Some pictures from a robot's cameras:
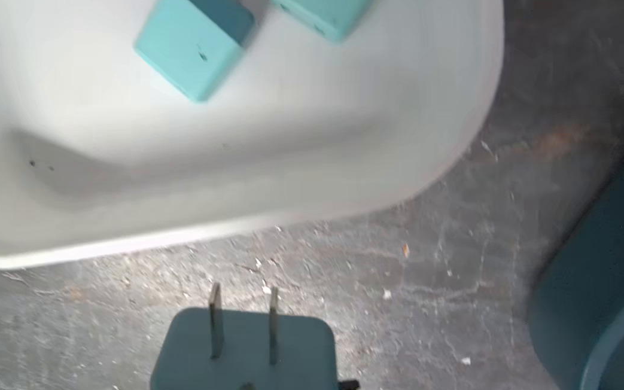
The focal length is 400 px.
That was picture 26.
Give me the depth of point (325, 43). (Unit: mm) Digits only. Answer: 203
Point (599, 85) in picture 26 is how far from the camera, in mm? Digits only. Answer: 210
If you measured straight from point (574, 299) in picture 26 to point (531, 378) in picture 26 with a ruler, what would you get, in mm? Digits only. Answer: 71
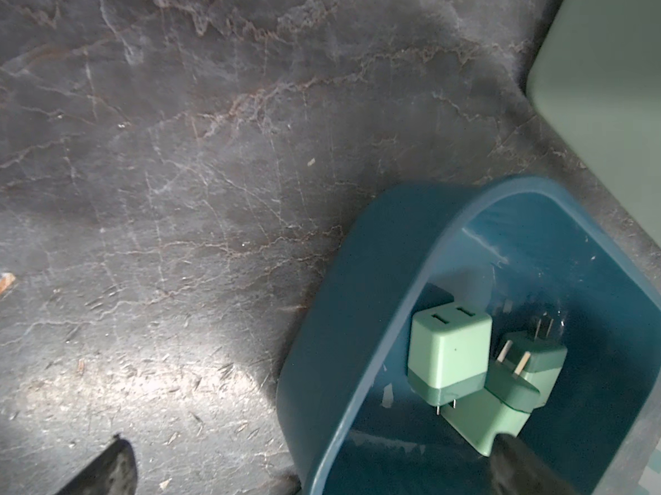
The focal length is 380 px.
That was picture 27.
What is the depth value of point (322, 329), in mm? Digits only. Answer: 156
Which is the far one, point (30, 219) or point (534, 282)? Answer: point (534, 282)
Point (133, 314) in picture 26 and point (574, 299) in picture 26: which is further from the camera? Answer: point (133, 314) in picture 26
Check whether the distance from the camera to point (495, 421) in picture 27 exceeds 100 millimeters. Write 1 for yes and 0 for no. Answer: 1
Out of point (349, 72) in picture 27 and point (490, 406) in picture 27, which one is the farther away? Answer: point (490, 406) in picture 27
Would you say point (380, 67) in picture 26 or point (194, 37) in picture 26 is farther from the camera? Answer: point (380, 67) in picture 26
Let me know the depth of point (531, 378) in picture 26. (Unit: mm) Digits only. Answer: 233
